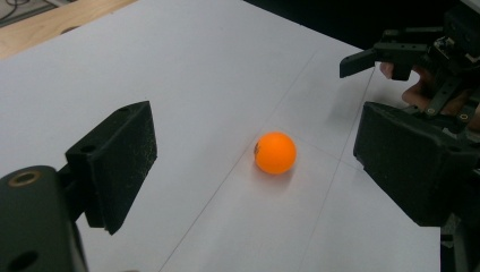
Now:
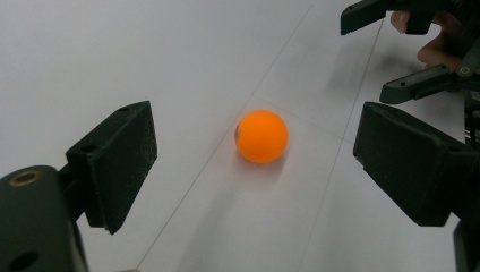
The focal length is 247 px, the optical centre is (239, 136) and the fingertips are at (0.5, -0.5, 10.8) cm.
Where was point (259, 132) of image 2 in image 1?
[274, 148]
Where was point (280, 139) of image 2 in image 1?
[289, 155]
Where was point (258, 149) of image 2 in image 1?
[273, 161]
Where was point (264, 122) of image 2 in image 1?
[277, 141]
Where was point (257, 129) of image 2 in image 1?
[272, 146]
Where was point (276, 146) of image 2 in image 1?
[287, 160]
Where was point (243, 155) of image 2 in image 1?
[260, 166]
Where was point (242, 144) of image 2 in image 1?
[260, 157]
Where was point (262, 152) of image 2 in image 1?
[275, 164]
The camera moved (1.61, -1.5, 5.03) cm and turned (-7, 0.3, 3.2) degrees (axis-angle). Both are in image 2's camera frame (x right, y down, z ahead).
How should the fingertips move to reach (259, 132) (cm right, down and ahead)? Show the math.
Match in image 1: (274, 148)
Lens distortion: small
Without the rotation = (274, 148) rotated by (7, -0.3, -3.2) degrees = (273, 116)
Parallax in y = 116 − 132 = -16 px
Pixels from centre = 116 − 136 = -20 px
Depth = (focal length × move down − pixels from centre × move ahead) ÷ parallax = (247 × (-1.5) − (-20) × 5.03) ÷ (-16) = (-370.5 − (-100.6)) ÷ (-16) = -269.9 ÷ (-16) = 16.9 cm
Right of the camera = (x − centre x) × depth ÷ focal length = (259 − 239) × 16.9 ÷ 247 = 1.4 cm
Down from the camera = (y − centre y) × depth ÷ focal length = (132 − 136) × 16.9 ÷ 247 = -0.3 cm
From the fingertips = (right, down, depth) − fingertips = (1.4, -0.3, 16.9) − (0.5, -0.5, 10.8) = (0.9, 0.2, 6.1) cm
Between the fingers? no
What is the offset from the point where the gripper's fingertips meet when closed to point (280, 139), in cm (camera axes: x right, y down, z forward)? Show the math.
Match in image 1: (289, 155)
Lens distortion: small
Without the rotation = (289, 155) rotated by (7, -0.3, -3.2) degrees = (288, 122)
Parallax in y = 122 − 139 = -17 px
Pixels from centre = 122 − 136 = -14 px
Depth = (focal length × move down − pixels from centre × move ahead) ÷ parallax = (247 × (-1.5) − (-14) × 5.03) ÷ (-17) = (-370.5 − (-70.42)) ÷ (-17) = -300.08 ÷ (-17) = 17.7 cm
Right of the camera = (x − centre x) × depth ÷ focal length = (280 − 239) × 17.7 ÷ 247 = 2.9 cm
Down from the camera = (y − centre y) × depth ÷ focal length = (139 − 136) × 17.7 ÷ 247 = 0.2 cm
From the fingertips = (right, down, depth) − fingertips = (2.9, 0.2, 17.7) − (0.5, -0.5, 10.8) = (2.4, 0.7, 6.9) cm
Between the fingers? no
